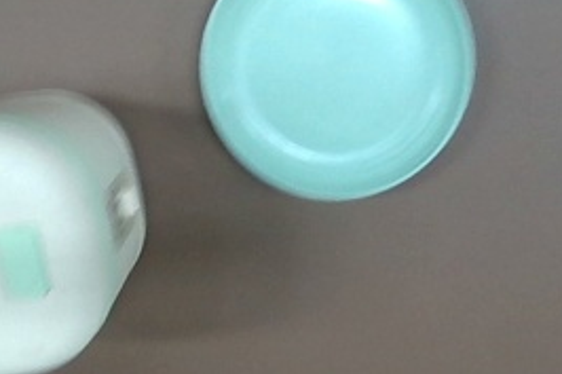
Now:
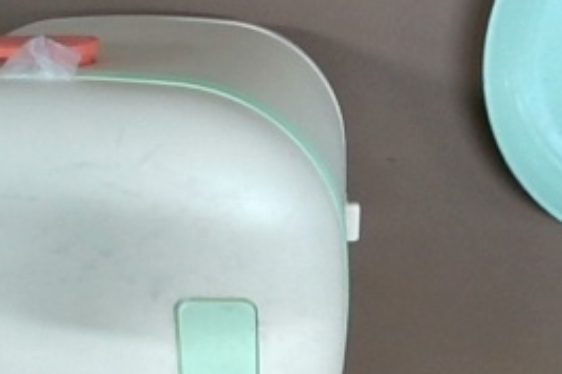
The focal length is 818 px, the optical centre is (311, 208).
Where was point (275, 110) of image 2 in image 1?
[40, 128]
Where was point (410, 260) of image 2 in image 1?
[202, 235]
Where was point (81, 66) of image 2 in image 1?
out of view
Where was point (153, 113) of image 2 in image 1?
out of view
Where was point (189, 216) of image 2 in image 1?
out of view
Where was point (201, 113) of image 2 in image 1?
out of view
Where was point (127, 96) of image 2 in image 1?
out of view
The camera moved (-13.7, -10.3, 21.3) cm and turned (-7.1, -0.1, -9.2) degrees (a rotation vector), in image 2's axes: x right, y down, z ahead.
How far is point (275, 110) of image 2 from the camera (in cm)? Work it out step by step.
In image 1: (40, 128)
Lens distortion: small
Corrected for the turn = (40, 128) rotated by (7.1, 0.1, 9.2) degrees = (60, -19)
Parallax in x = 60 - 275 = -215 px
Pixels from centre = 60 - 311 = -251 px
Depth = (focal length * move right - pixels from centre * move ahead) / parallax = (818 * (-13.7) - (-251) * 21.3) / (-215) = (-11206.6 - (-5346.3)) / (-215) = -5860.3 / (-215) = 27.3 cm
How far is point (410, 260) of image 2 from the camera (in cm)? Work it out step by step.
In image 1: (202, 235)
Lens distortion: small
Corrected for the turn = (202, 235) rotated by (7.1, 0.1, 9.2) degrees = (208, 116)
Parallax in x = 208 - 410 = -202 px
Pixels from centre = 208 - 311 = -103 px
Depth = (focal length * move right - pixels from centre * move ahead) / parallax = (818 * (-13.7) - (-103) * 21.3) / (-202) = (-11206.6 - (-2193.9)) / (-202) = -9012.7 / (-202) = 44.6 cm
